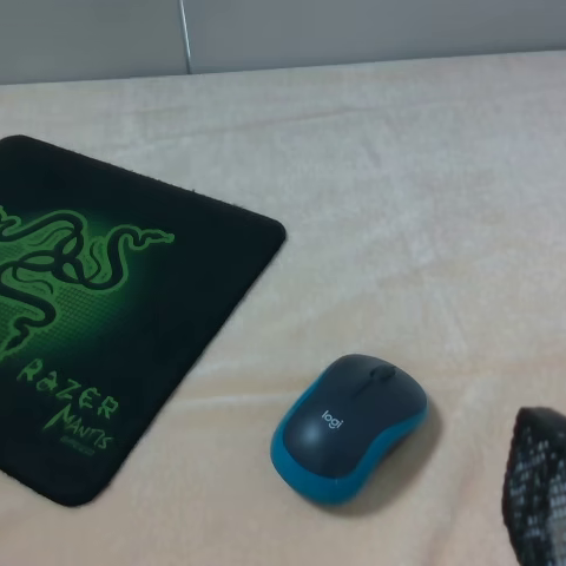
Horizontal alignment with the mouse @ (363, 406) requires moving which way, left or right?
In the photo, the mouse @ (363, 406) is found to the right of the gripper.

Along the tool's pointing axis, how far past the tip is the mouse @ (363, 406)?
Ignoring sideways offset, the mouse @ (363, 406) is ahead of the fingertips along the tool axis by 22.3 centimeters.

